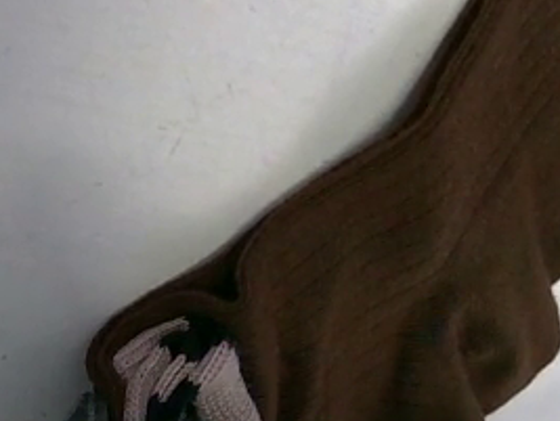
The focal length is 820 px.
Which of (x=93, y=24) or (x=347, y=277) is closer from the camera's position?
(x=93, y=24)

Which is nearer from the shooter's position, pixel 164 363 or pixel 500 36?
pixel 164 363

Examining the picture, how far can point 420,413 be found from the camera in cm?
19.6

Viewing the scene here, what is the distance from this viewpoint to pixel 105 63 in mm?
126

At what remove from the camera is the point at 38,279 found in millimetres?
134

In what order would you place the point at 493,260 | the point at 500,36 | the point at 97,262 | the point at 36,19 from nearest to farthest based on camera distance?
1. the point at 36,19
2. the point at 97,262
3. the point at 500,36
4. the point at 493,260

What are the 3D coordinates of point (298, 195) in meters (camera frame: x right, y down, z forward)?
(0.003, -0.002, 0.156)

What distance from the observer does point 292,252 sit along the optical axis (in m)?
0.158

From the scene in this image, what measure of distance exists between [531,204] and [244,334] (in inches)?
3.07

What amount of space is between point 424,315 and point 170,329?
0.065 meters

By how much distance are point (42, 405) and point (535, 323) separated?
4.91 inches

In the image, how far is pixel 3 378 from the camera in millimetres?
137

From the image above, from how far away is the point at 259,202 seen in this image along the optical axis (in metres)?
0.154

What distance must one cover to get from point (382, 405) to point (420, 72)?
78 millimetres

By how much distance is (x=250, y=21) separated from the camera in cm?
13.8

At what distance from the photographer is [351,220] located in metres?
0.162

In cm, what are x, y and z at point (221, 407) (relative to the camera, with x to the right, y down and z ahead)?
(-1.1, 3.6, 14.5)

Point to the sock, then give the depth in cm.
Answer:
(519, 210), 19.0 cm
